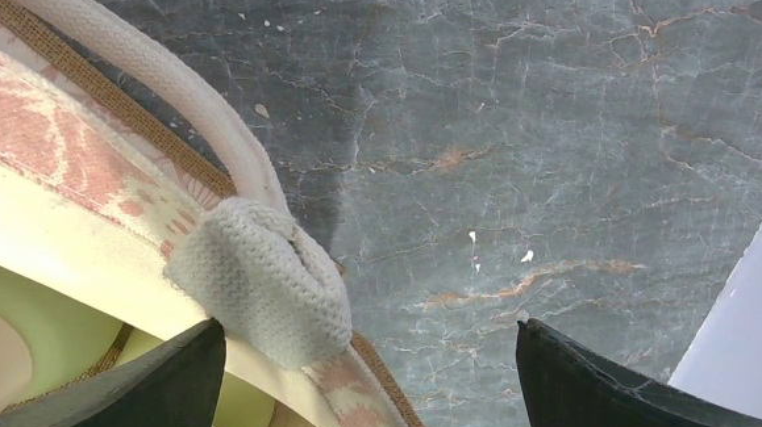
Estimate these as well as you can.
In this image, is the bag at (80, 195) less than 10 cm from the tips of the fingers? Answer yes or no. yes
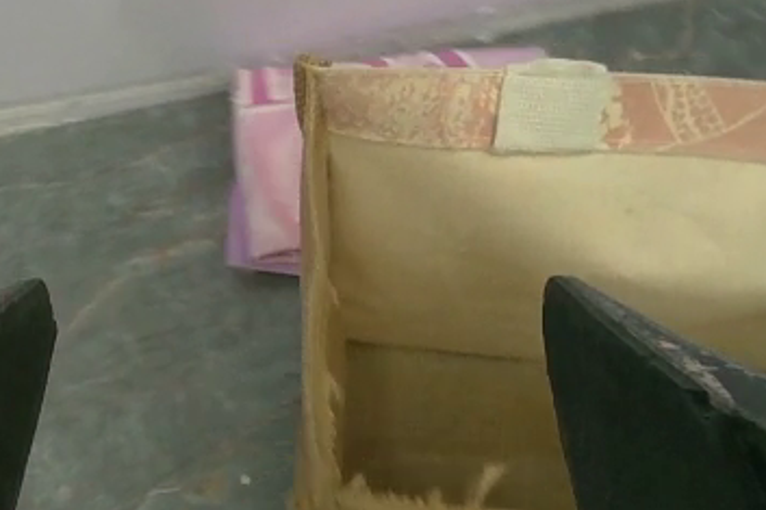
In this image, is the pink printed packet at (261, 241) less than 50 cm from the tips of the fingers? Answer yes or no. yes
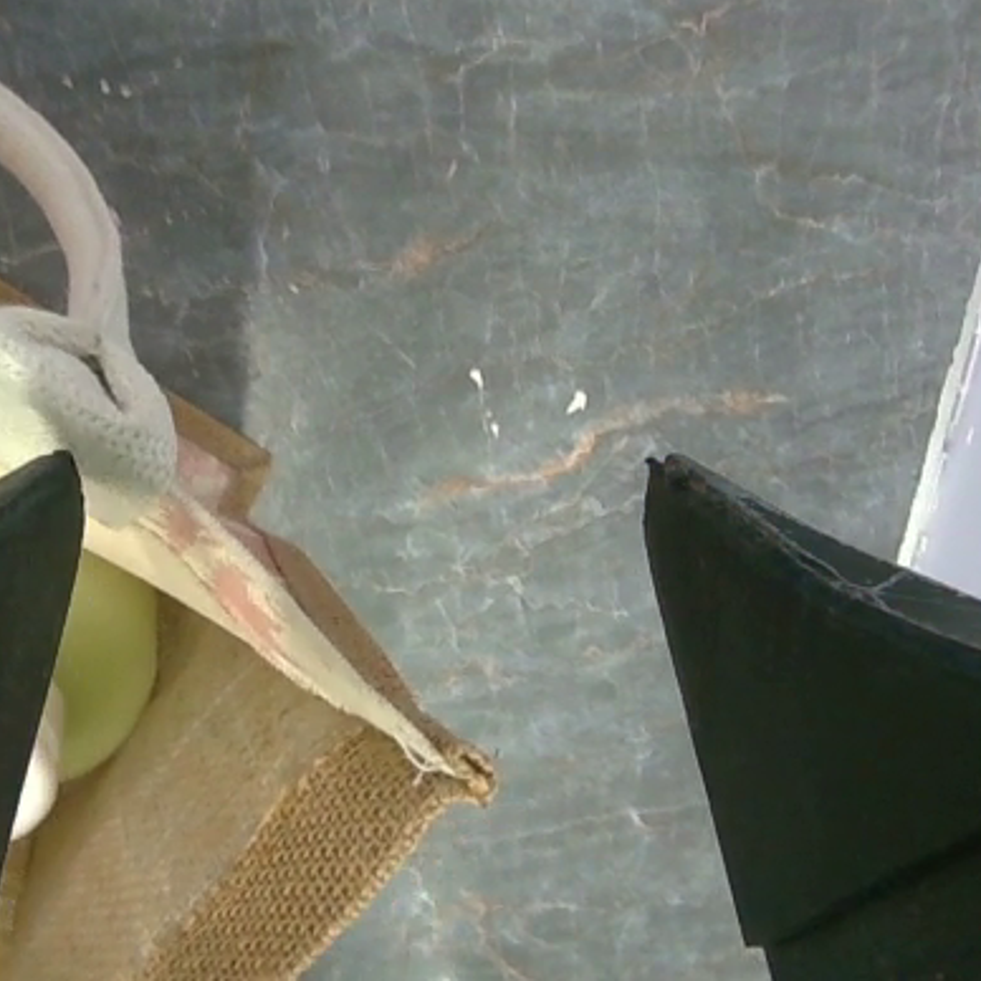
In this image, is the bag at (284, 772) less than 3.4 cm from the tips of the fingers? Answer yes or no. no
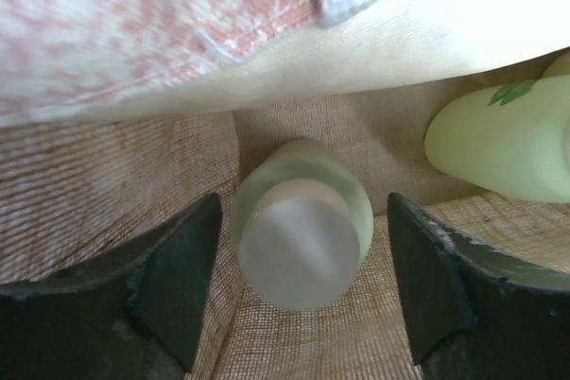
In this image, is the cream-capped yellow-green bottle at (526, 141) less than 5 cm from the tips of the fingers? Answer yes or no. no
